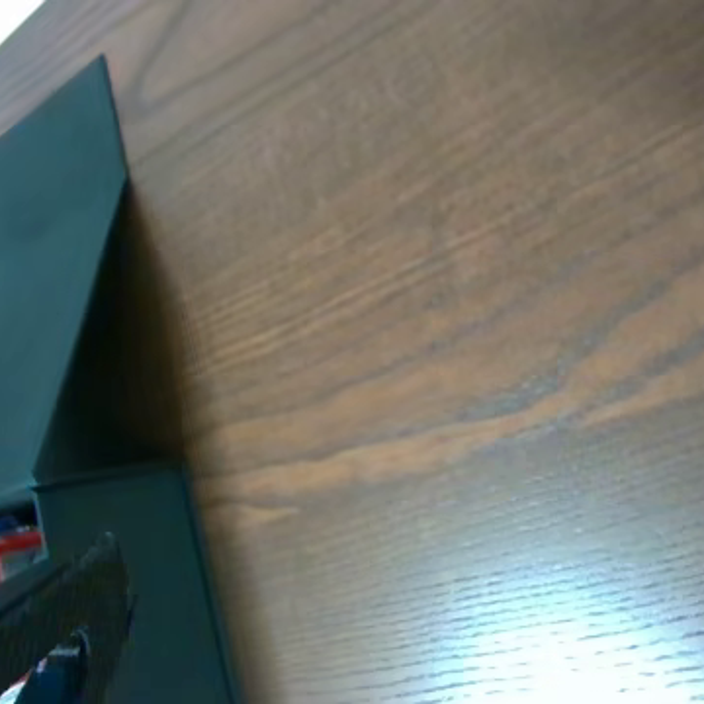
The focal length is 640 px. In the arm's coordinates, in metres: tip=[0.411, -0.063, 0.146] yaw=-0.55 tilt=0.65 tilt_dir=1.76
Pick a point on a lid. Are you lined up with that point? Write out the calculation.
Lid: at (26, 204)
Spot straight below the gripper: (620, 458)
Offset right in the picture: about -0.368 m
Offset up in the picture: about 0.137 m
Picture right, in the arm's axes = (cos(yaw), sin(yaw)) = (cos(-0.55), sin(-0.55)) = (0.853, -0.523)
Picture up, in the arm's axes = (-sin(yaw), cos(yaw)) = (0.523, 0.853)
Move = offset right * picture right + offset up * picture up = -0.368 * (0.853, -0.523) + 0.137 * (0.523, 0.853) = (-0.242, 0.309) m
Target = tip + move = (0.411, -0.063) + (-0.242, 0.309) = (0.169, 0.246) m
Distance to move = sqrt((-0.242)^2 + 0.309^2) = 0.392 m
Lined up (within 0.02 m)? 0.392 >= 0.02, so no
